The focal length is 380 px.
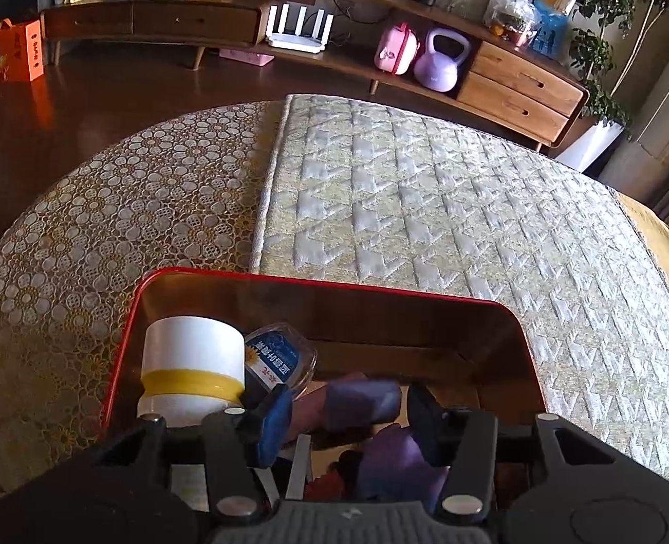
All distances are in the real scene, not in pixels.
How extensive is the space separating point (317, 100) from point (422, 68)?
1199mm

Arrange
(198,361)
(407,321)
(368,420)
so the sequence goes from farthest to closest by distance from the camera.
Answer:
(407,321) → (368,420) → (198,361)

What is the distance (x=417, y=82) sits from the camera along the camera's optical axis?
1.408 meters

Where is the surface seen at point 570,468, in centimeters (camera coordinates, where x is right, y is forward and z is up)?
(4.8, 5.9, -3.9)

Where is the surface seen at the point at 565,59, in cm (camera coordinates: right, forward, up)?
(106.2, 136.8, 102.5)

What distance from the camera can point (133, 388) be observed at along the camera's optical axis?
13.4 centimetres

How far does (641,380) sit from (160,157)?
1.562 ft

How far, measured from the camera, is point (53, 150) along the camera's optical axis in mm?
1000

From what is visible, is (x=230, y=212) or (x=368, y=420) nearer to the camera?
(x=368, y=420)

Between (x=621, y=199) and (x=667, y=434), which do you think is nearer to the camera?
(x=667, y=434)

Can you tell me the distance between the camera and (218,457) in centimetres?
7.3

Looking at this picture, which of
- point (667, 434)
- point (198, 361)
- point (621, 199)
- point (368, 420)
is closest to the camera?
point (198, 361)

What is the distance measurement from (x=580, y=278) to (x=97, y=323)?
40.4cm

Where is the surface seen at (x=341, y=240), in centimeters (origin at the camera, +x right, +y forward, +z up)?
(0.5, 27.5, 2.3)

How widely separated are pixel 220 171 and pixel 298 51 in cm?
137.9

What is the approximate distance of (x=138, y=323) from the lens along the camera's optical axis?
0.144 meters

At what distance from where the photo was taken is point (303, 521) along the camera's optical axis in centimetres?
5.3

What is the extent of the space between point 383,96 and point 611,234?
138.9 cm

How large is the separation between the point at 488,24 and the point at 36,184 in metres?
1.798

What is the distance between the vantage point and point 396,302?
17.6 cm

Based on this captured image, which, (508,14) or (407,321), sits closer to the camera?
(407,321)

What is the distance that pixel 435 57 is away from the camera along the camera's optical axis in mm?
1309

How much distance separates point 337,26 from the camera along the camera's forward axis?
1.501 m
